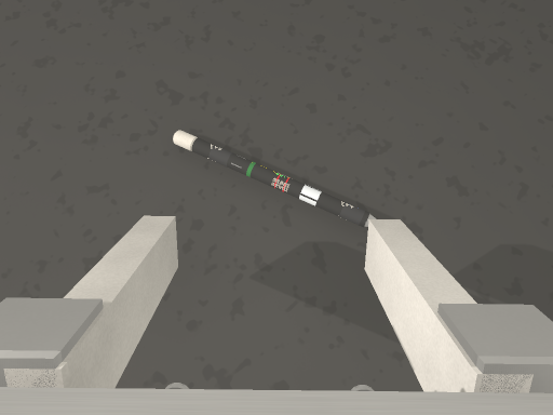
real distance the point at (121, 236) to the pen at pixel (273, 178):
0.080 metres
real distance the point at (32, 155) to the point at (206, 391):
0.198 metres
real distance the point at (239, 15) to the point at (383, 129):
0.118 metres
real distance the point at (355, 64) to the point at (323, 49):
0.022 metres
